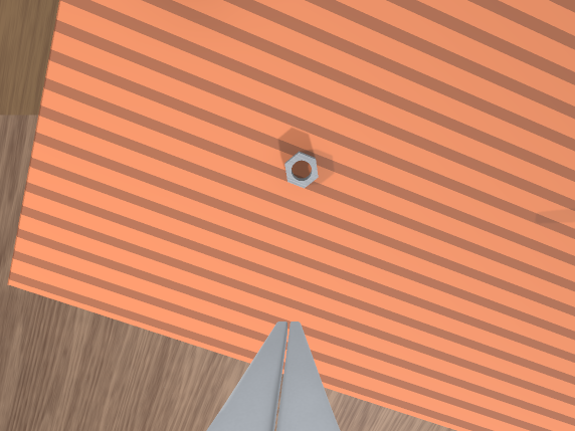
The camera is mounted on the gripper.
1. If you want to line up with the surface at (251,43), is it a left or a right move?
left
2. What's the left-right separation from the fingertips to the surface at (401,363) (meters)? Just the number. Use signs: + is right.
0.075
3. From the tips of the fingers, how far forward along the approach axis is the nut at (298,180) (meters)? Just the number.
0.114
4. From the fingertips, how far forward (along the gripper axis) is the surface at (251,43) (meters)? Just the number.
0.120
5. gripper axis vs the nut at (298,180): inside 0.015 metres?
no
